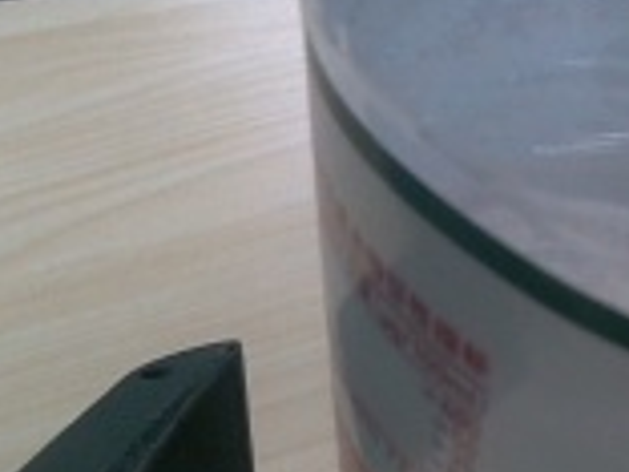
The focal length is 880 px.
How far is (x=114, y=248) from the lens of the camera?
221 millimetres

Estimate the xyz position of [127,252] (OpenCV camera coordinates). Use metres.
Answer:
(-0.043, 0.004, 0.220)

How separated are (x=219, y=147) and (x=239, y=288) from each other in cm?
5.2

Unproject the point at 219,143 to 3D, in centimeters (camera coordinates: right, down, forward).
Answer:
(-2.4, -2.4, 24.8)

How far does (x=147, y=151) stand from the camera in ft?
0.811

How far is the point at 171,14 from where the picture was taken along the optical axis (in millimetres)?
293

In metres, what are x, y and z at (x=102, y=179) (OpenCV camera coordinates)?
(-0.052, -0.014, 0.239)

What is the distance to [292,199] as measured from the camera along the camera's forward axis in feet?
0.759

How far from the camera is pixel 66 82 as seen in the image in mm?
269

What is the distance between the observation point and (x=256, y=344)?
0.198m

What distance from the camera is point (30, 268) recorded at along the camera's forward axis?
0.218 metres

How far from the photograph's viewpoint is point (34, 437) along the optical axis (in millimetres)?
184

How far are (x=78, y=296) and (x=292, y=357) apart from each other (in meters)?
0.051

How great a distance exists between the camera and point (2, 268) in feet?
0.716
